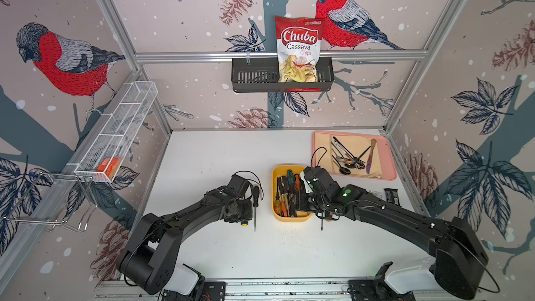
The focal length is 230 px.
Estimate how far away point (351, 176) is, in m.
1.031
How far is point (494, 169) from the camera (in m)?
0.697
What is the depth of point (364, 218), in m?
0.552
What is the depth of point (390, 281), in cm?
62.5
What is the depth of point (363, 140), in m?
1.168
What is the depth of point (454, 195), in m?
0.846
